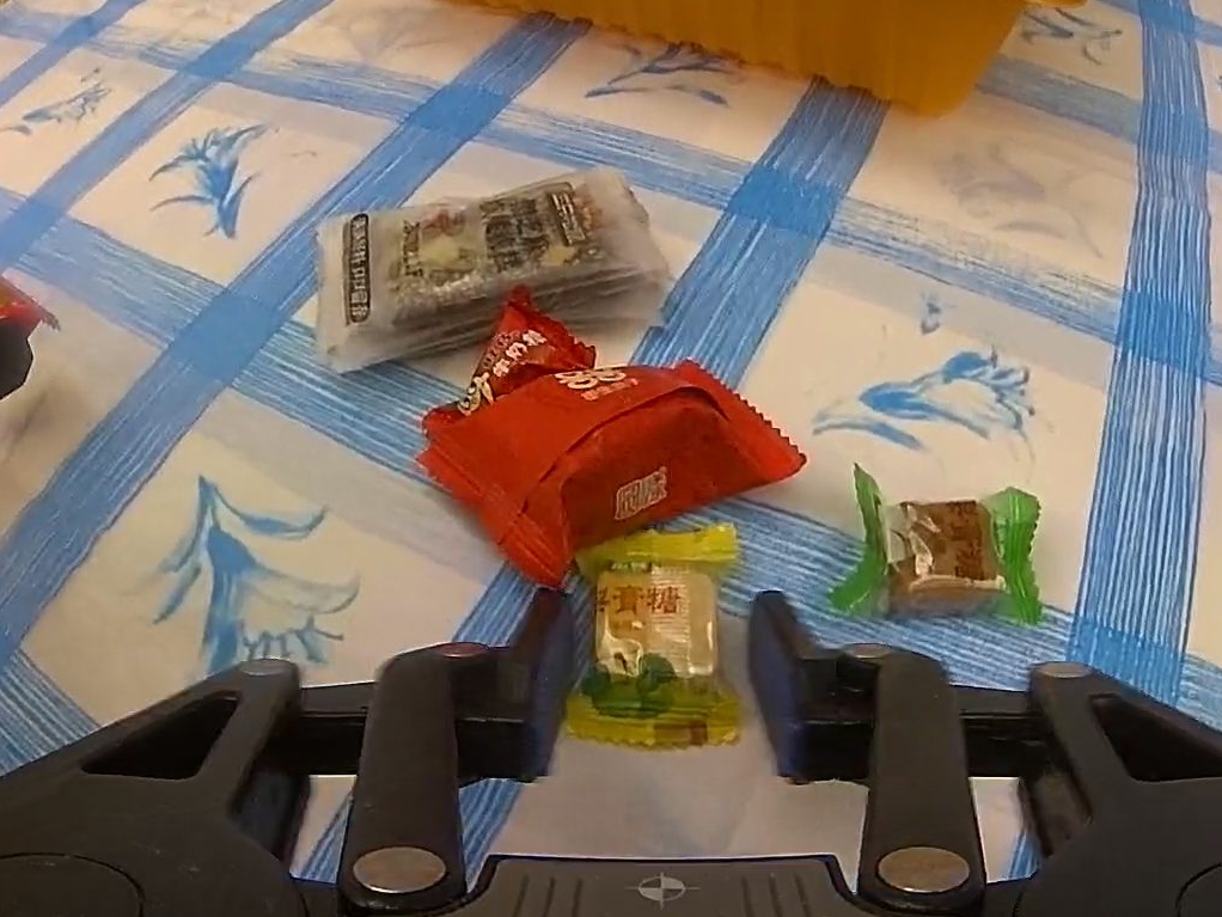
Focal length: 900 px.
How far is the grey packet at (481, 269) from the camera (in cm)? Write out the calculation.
Actual size ~ 8.4 cm
Edges: (316, 296), (655, 241)
Apparent size = sqrt((655 - 316)**2 + (296 - 241)**2) = 343 px
Distance from the camera = focal length * actual size / apparent size = 900 * 8.4 / 343 = 22.0 cm
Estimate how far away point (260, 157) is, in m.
0.270
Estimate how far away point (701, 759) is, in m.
0.155
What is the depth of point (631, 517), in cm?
17.4
